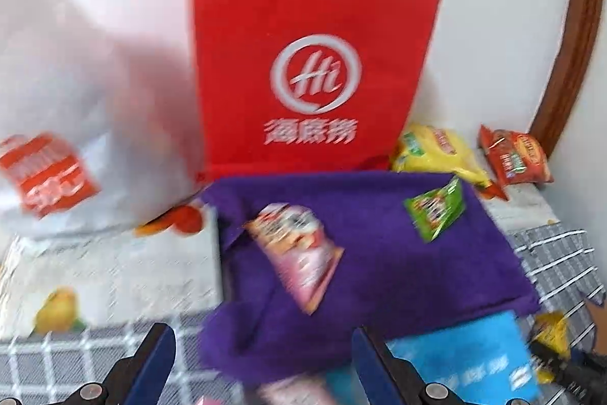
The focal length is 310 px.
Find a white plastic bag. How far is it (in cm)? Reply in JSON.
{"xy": [29, 111], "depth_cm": 17.6}
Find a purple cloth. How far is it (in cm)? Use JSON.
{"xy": [371, 250], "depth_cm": 32.3}
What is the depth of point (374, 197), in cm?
36.9
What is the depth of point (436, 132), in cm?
41.2
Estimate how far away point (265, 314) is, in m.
0.273
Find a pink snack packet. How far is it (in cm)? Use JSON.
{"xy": [299, 250], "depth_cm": 26.8}
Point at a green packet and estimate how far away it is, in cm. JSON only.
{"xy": [434, 207], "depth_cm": 33.4}
